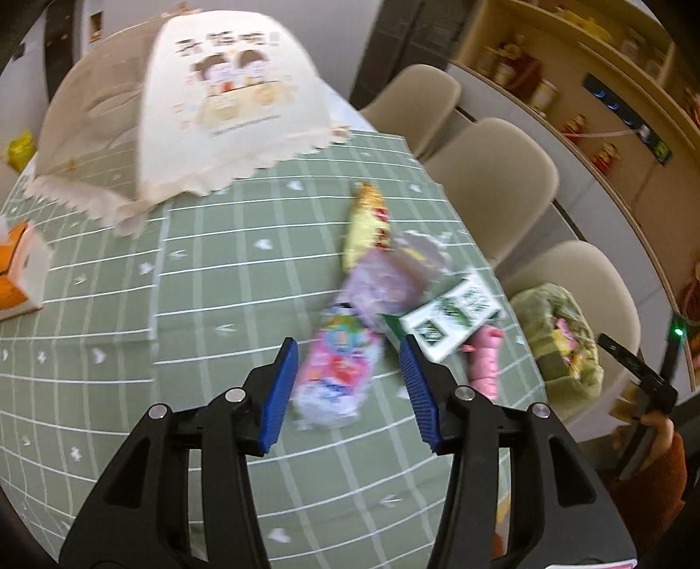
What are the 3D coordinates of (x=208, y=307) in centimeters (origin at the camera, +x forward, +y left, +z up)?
(23.0, 13.2, -2.6)

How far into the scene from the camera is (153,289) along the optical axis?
219mm

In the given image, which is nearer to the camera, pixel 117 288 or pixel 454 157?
pixel 117 288

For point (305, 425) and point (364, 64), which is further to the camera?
point (364, 64)

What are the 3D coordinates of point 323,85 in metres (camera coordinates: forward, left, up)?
(0.634, 0.068, 0.566)

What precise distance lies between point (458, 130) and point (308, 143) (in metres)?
0.89

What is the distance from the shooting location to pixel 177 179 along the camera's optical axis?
0.27m

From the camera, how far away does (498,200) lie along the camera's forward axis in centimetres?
74.5

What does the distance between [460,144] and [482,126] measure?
0.361ft

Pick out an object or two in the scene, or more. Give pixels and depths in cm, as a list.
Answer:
- cloth food cover [176, 117]: 23.6 cm
- colourful snack wrapper [337, 368]: 21.2 cm
- green checked tablecloth [209, 244]: 26.6 cm
- yellow packet [366, 224]: 30.1 cm
- green-and-white carton [450, 315]: 26.4 cm

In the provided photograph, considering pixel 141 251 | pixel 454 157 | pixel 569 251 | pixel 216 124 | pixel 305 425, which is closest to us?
pixel 305 425

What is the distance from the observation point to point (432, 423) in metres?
0.07

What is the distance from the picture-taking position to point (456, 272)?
341 millimetres

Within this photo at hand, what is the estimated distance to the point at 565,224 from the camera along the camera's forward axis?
68.6cm

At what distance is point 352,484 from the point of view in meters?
0.18

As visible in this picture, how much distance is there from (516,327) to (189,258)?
42.4 centimetres

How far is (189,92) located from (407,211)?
0.35m

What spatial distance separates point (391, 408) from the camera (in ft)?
0.74
